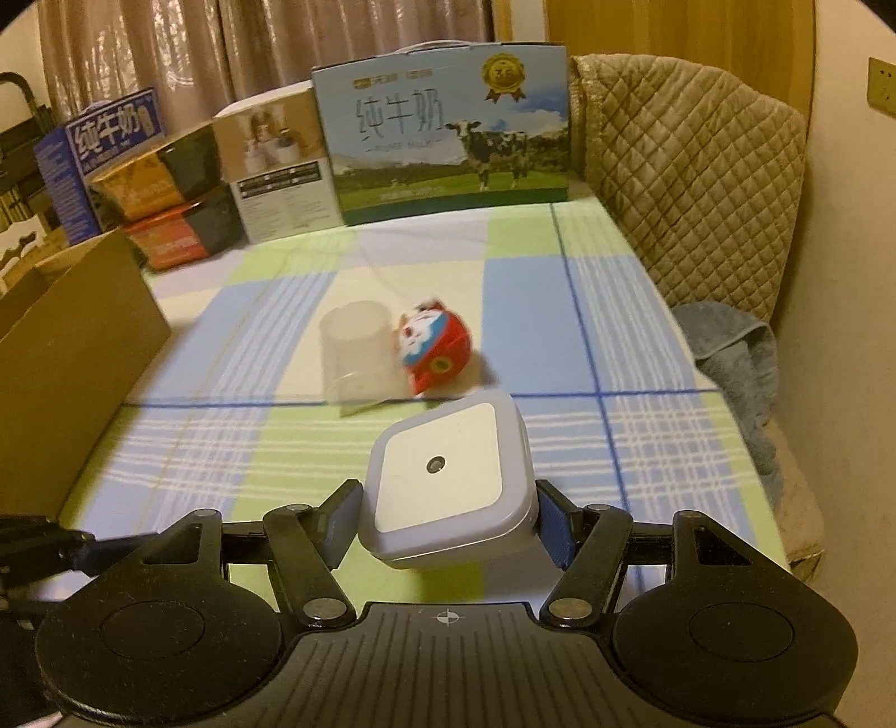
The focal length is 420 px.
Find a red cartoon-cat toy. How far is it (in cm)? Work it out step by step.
Pixel: (434, 347)
Edge pixels: (416, 307), (450, 381)
Span in pixels = √((450 − 416)² + (381 − 307)²) = 81 px
True span ≈ 5.0 cm
Distance from the camera = focal length × true span ÷ span in pixels = 420 × 5.0 ÷ 81 = 25.9 cm
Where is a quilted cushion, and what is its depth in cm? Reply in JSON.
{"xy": [689, 185], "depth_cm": 49.3}
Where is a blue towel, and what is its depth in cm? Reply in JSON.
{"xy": [734, 347], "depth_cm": 55.2}
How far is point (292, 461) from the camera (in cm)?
24.3
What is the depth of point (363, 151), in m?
0.405
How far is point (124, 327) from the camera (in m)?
0.296
